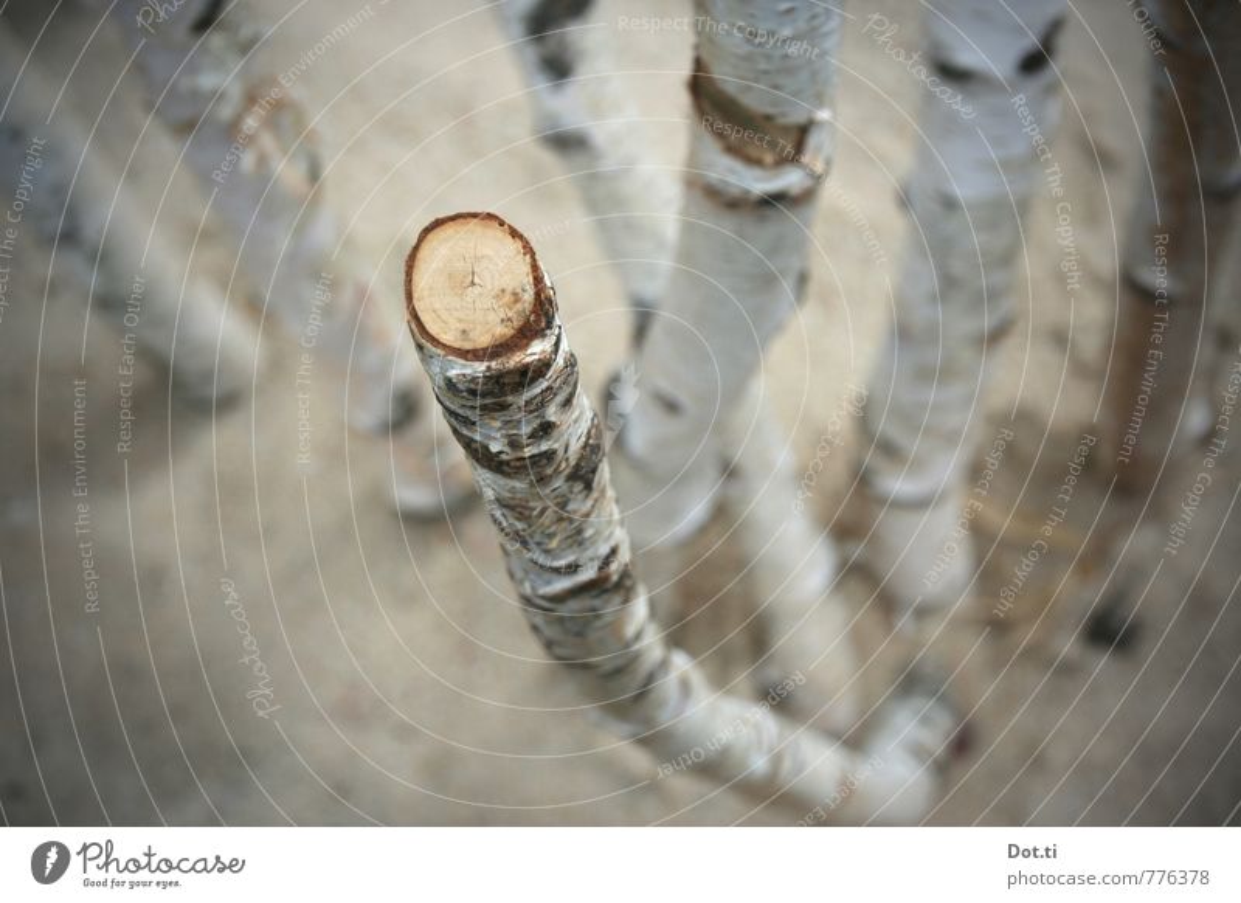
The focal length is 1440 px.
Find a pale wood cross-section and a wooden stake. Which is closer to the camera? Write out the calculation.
Pale wood cross-section: at (472, 283), depth ≈ 42.6 cm
Wooden stake: at (588, 543), depth ≈ 52.4 cm
Comparison: 42.6 < 52.4
Closer: pale wood cross-section
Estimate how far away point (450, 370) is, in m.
0.428
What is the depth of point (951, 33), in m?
0.681
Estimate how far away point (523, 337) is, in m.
0.429
